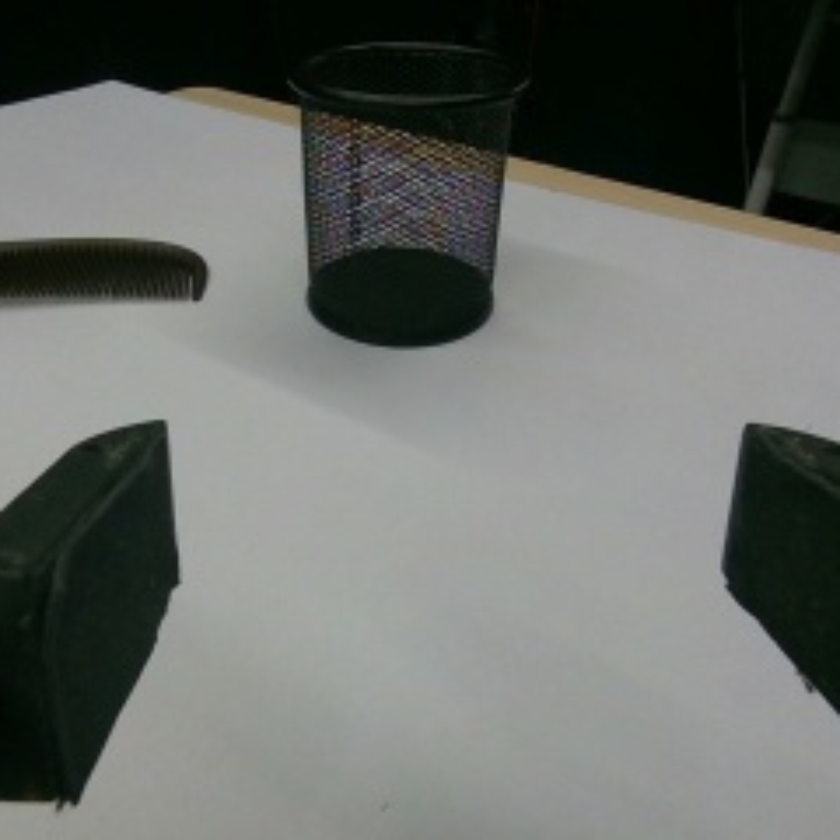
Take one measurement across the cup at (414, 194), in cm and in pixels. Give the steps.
True size ≈ 7.6 cm
Opposite edges: (306, 194), (502, 194)
Size in pixels = 502 − 306 = 196 px
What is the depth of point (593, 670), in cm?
19.2
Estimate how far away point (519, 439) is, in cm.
26.6
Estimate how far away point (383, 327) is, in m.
0.307
